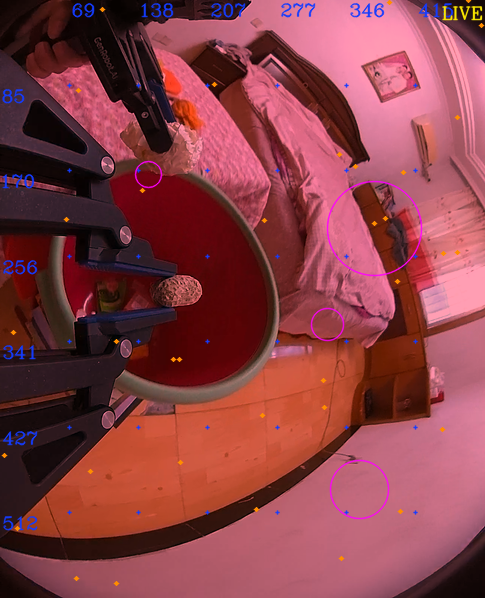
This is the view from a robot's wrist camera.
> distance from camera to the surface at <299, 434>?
117.4 cm.
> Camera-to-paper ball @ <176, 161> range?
16.2 cm.
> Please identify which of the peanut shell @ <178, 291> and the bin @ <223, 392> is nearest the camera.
The peanut shell.
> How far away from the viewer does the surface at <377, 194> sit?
269.9 cm.
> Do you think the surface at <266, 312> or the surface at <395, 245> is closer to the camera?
The surface at <266, 312>.
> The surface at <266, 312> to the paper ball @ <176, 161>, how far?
18.5 cm.
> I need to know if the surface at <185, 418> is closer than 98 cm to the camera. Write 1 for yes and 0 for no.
1
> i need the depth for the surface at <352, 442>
129.2 cm.
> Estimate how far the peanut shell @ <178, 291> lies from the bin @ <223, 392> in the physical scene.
10.4 cm.
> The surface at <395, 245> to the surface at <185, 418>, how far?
304.2 cm.
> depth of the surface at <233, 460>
80.7 cm.
